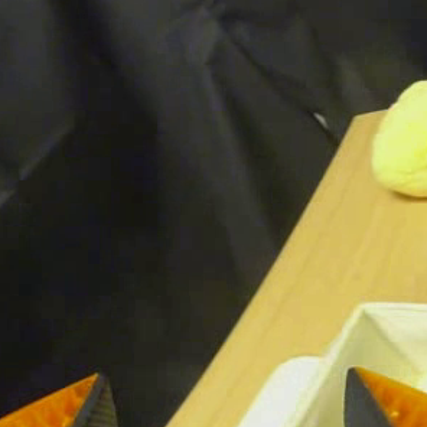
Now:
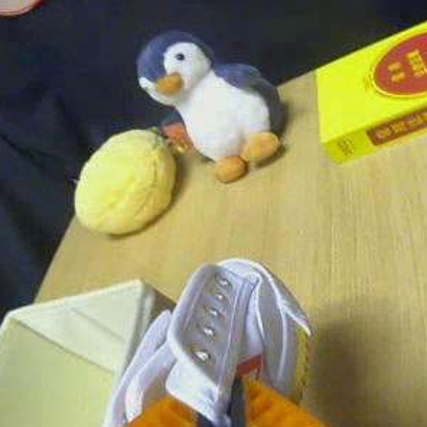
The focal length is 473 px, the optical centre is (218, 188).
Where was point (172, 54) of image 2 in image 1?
out of view
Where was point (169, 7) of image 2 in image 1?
out of view
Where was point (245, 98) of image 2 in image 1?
out of view
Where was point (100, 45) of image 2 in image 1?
out of view
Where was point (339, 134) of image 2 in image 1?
out of view
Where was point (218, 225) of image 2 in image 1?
out of view
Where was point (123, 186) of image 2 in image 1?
out of view
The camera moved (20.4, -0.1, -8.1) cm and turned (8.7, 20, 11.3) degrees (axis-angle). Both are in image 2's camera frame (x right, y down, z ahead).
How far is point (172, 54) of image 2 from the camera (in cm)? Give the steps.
In image 1: out of view, so can't triangulate
Depth ≈ 57.6 cm
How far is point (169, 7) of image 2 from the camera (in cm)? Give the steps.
In image 1: out of view, so can't triangulate
Depth ≈ 78.0 cm
